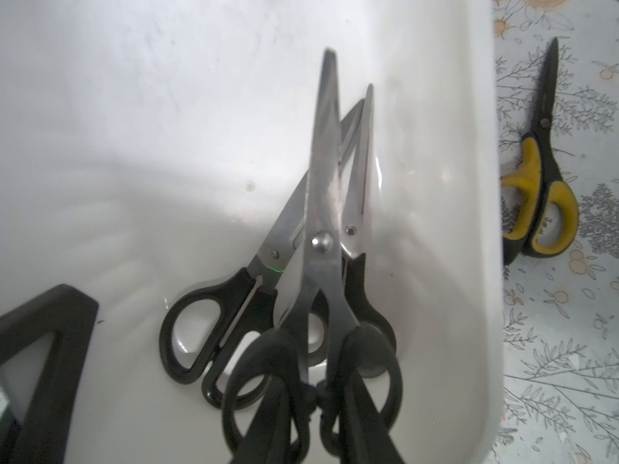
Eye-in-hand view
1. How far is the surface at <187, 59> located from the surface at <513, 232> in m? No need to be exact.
Approx. 0.23 meters.
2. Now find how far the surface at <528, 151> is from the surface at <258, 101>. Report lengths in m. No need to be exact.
Approx. 0.20 meters.
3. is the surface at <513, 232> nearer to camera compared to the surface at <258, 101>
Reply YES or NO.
NO.
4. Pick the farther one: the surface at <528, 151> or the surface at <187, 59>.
The surface at <528, 151>.
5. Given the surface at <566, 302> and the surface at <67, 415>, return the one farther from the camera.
The surface at <566, 302>.
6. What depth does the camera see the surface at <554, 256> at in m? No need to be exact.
Approx. 0.19 meters.
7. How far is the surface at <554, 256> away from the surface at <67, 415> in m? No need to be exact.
Approx. 0.29 meters.
